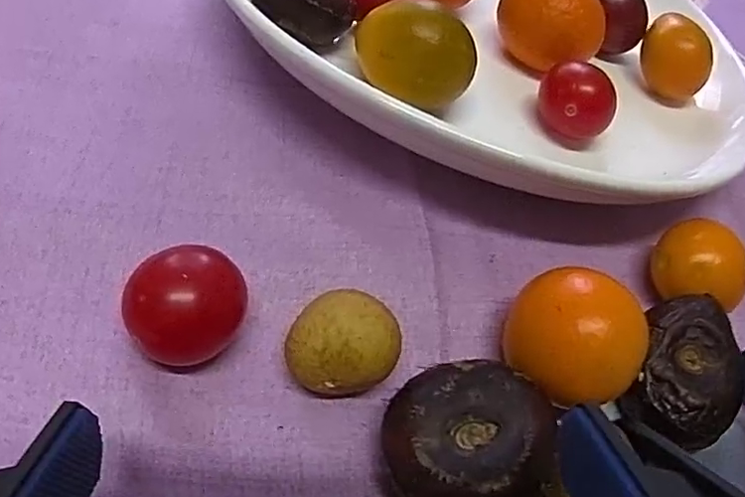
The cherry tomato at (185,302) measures 30 mm across.
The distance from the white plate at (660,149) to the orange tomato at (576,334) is 133 mm.
